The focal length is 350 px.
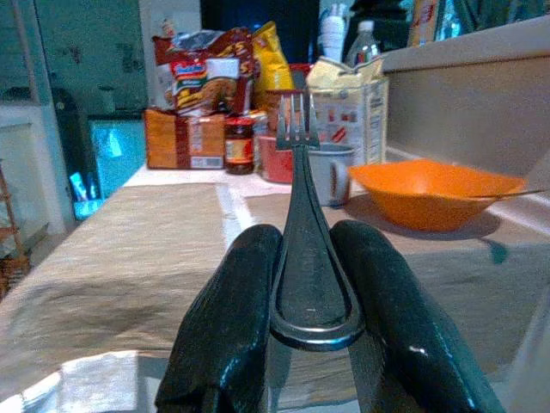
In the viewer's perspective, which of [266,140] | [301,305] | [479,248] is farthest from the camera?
[266,140]

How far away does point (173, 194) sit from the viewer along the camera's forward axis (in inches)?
21.50

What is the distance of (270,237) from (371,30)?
748 mm

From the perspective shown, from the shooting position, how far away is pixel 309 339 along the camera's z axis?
6.8 cm

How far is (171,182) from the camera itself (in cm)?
62.3

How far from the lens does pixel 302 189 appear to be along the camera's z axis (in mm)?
116

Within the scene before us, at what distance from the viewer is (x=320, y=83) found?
2.239 ft

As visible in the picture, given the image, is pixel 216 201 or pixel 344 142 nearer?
pixel 216 201

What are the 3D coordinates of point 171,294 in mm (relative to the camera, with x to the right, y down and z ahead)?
(-97, 79, 318)

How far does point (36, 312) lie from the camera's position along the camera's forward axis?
29.5 centimetres

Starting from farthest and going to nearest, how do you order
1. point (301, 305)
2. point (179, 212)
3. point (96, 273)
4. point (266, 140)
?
point (266, 140) > point (179, 212) > point (96, 273) > point (301, 305)

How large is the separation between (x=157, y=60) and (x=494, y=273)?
659 millimetres

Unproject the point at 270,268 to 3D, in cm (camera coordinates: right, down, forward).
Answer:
(-0.2, 1.3, 7.7)

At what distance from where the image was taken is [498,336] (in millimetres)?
421

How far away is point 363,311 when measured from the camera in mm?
70

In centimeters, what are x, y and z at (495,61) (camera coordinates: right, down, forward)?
(29.8, -20.0, 47.2)

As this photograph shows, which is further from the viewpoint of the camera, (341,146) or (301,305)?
(341,146)

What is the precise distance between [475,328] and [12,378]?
1.535 feet

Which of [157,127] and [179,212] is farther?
[157,127]

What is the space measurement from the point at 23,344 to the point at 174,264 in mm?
137

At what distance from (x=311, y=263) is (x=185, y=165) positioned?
0.661 m

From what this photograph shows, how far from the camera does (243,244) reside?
0.082 meters

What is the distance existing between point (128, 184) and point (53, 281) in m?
0.330
